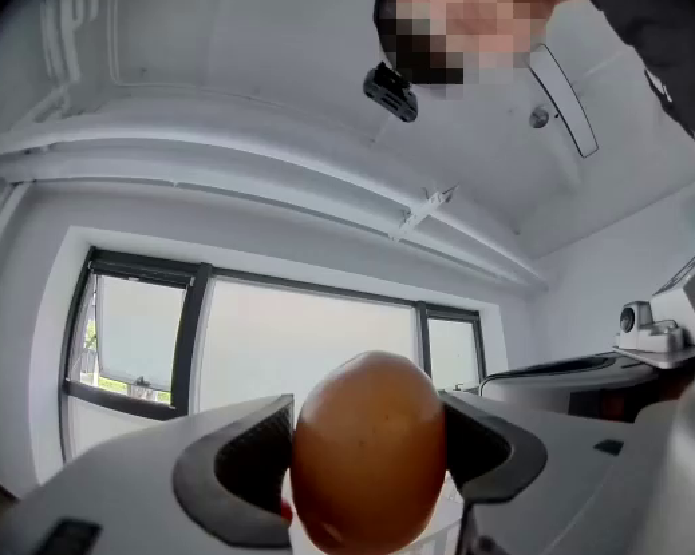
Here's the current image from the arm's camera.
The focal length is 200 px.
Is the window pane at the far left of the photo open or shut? The far-left window pane is tilted open.
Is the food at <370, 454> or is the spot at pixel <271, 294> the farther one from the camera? the spot at pixel <271, 294>
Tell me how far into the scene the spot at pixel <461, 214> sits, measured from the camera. 105.9 cm
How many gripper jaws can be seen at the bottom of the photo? There are two gripper jaws.
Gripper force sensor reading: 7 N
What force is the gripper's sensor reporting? 7 N
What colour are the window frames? Dark grey or black
